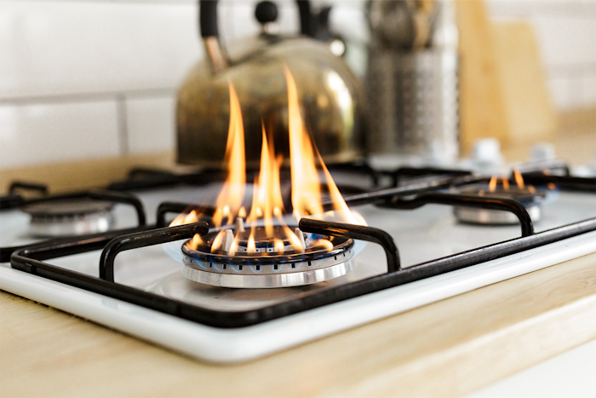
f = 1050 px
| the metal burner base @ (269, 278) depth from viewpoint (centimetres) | 57.4 |
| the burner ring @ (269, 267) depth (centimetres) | 57.7 |
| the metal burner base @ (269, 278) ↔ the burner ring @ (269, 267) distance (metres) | 0.006 |
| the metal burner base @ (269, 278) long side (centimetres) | 9.3 |
